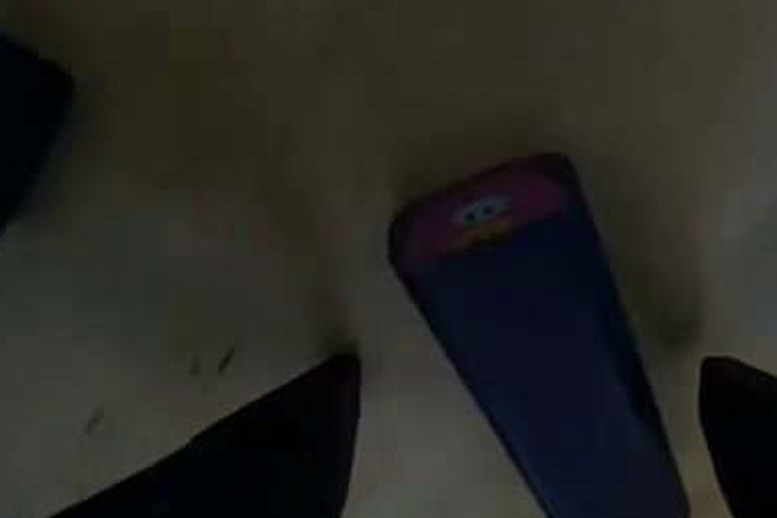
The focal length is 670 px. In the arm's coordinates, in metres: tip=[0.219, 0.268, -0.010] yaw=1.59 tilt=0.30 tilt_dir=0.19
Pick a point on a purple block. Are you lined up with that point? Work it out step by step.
Purple block: at (535, 345)
Where the gripper would land: (531, 379)
Offset right in the image ≈ -0.003 m
Offset up in the image ≈ 0.019 m
Image right, in the arm's axes = (cos(yaw), sin(yaw)) = (cos(1.59), sin(1.59)) = (-0.019, 1.000)
Image up, in the arm's axes = (-sin(yaw), cos(yaw)) = (-1.000, -0.019)
Move = offset right × image right + offset up × image up = -0.003 × (-0.019, 1.000) + 0.019 × (-1.000, -0.019) = (-0.019, -0.003) m
New position = tip + move = (0.219, 0.268) + (-0.019, -0.003) = (0.200, 0.265) m
Distance to move = √((-0.019)² + (-0.003)²) = 0.019 m
Lined up (within 0.02 m)? 0.019 < 0.02, so yes
